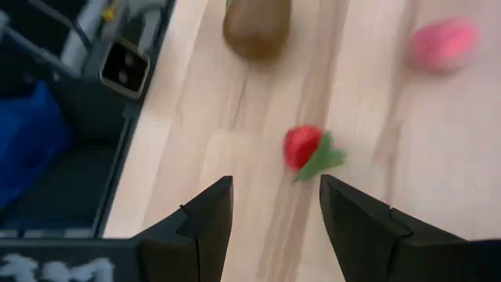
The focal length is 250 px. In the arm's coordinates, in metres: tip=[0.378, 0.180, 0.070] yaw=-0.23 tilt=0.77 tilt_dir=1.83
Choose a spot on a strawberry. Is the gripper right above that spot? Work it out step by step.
Strawberry: at (305, 149)
Where the gripper would land: (312, 198)
Error right in the picture ≈ 0.004 m
Error up in the picture ≈ 0.028 m
Picture right, in the arm's axes = (cos(yaw), sin(yaw)) = (cos(-0.23), sin(-0.23)) = (0.974, -0.228)
Picture up, in the arm's axes = (-sin(yaw), cos(yaw)) = (0.228, 0.974)
Move = error right × picture right + error up × picture up = 0.004 × (0.974, -0.228) + 0.028 × (0.228, 0.974) = (0.010, 0.026) m
Goal = tip + move = (0.378, 0.180) + (0.010, 0.026) = (0.388, 0.206) m
Distance to move = √(0.010² + 0.026²) = 0.028 m
Lined up (within 0.02 m)? 0.028 ≥ 0.02, so no
